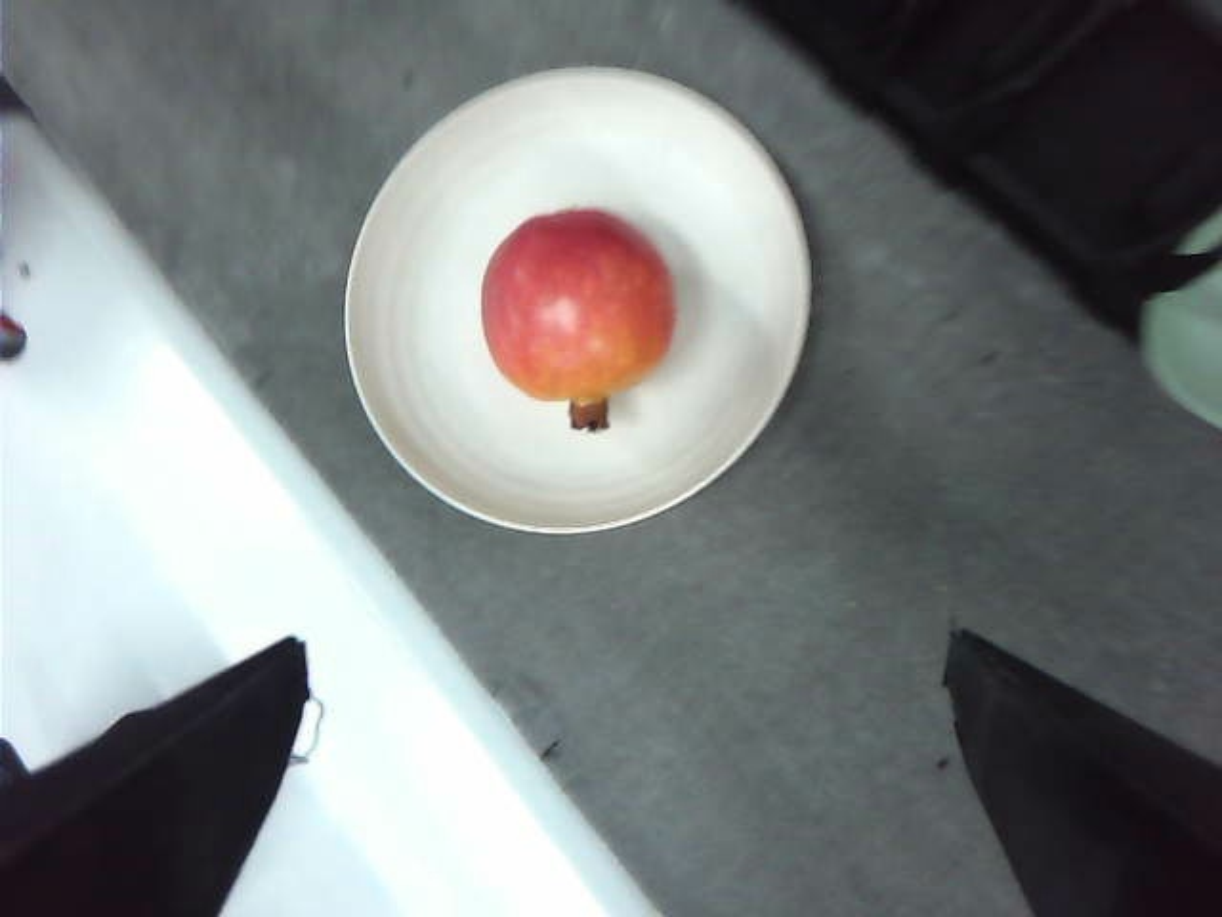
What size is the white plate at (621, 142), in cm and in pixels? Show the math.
Physical size ≈ 20.2 cm
Edge pixels: (346, 300), (808, 300)
Size in pixels = 808 − 346 = 462 px
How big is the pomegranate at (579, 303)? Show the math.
Physical size ≈ 7.7 cm
Edge pixels: (514, 384), (637, 231)
Size in pixels = √((637 − 514)² + (384 − 231)²) = 196 px
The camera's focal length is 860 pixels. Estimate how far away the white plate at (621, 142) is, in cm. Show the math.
Distance from the camera = focal length × physical size ÷ size in pixels = 860 × 20.2 ÷ 462 = 37.6 cm
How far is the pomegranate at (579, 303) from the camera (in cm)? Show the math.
Distance from the camera = focal length × physical size ÷ size in pixels = 860 × 7.7 ÷ 196 = 33.8 cm
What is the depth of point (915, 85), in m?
0.36
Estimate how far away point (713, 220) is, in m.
0.38
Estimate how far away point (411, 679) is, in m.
0.38
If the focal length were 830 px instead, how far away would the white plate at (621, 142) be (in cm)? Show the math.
Distance from the camera = focal length × physical size ÷ size in pixels = 830 × 20.2 ÷ 462 = 36.3 cm
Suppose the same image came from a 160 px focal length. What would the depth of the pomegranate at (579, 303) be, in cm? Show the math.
Distance from the camera = focal length × physical size ÷ size in pixels = 160 × 7.7 ÷ 196 = 6.3 cm
